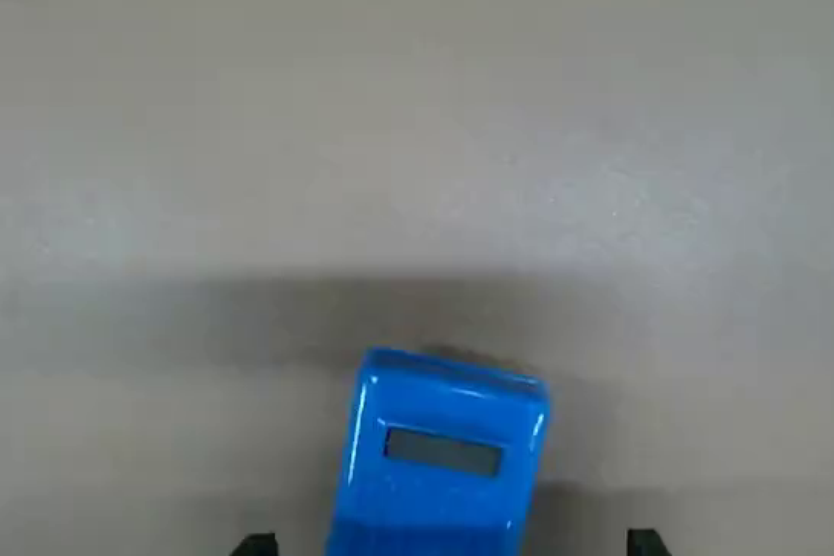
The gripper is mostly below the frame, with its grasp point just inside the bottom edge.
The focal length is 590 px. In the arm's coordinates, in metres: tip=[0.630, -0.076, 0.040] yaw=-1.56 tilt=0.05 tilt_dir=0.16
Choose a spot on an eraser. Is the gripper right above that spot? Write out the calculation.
Eraser: pixel (431, 517)
Spot straight below the gripper: (458, 535)
Error right in the picture ≈ -0.007 m
Error up in the picture ≈ 0.005 m
Picture right, in the arm's axes = (cos(yaw), sin(yaw)) = (cos(-1.56), sin(-1.56)) = (0.011, -1.000)
Picture up, in the arm's axes = (-sin(yaw), cos(yaw)) = (1.000, 0.011)
Move = error right × picture right + error up × picture up = -0.007 × (0.011, -1.000) + 0.005 × (1.000, 0.011) = (0.005, 0.007) m
Goal = tip + move = (0.630, -0.076) + (0.005, 0.007) = (0.635, -0.069) m
Distance to move = √(0.005² + 0.007²) = 0.009 m
Lined up (within 0.02 m)? 0.009 < 0.02, so yes
